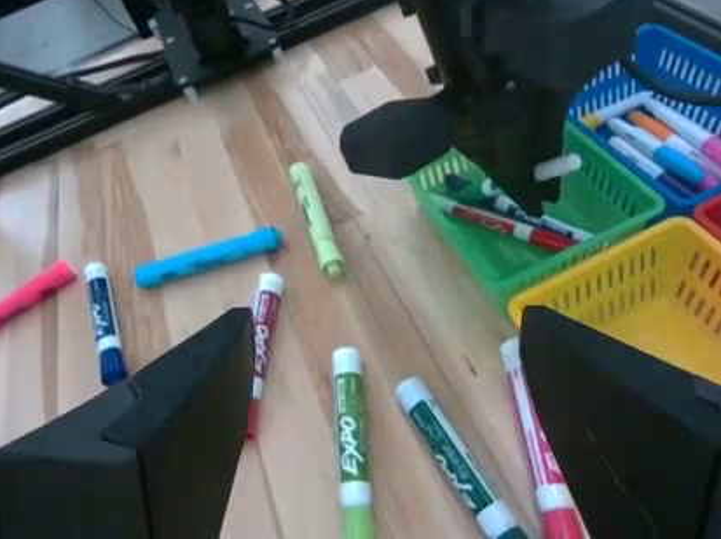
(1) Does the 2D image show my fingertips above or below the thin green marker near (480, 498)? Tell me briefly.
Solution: In the 2D image, the fingertips are above the thin green marker near (480, 498).
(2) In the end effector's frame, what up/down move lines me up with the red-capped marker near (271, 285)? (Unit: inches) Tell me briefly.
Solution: It's 4.9 in down.
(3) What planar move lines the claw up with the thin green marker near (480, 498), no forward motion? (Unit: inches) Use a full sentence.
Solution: Pointing the fingers straight at the thin green marker near (480, 498) calls for a shift of 2.4 in right and 6.6 in down.
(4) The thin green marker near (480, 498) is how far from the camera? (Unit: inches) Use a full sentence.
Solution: The depth at the thin green marker near (480, 498) is 11.0 in.
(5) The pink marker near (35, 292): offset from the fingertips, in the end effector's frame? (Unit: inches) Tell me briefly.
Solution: You'd move 10.2 in left, 6.3 in down and 12.8 in forward.
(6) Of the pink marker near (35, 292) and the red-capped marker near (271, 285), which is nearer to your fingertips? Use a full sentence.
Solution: Of the red-capped marker near (271, 285) and the pink marker near (35, 292), the fingertips are closer to the red-capped marker.
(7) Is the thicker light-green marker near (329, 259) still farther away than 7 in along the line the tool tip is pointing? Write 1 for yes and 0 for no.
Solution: 1
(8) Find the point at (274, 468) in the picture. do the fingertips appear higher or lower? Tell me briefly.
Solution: In the picture, the fingertips appear higher than the point at (274, 468).
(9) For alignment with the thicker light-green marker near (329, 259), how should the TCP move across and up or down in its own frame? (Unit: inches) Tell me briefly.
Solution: The gripper should go 0.6 in left and 4.2 in down.
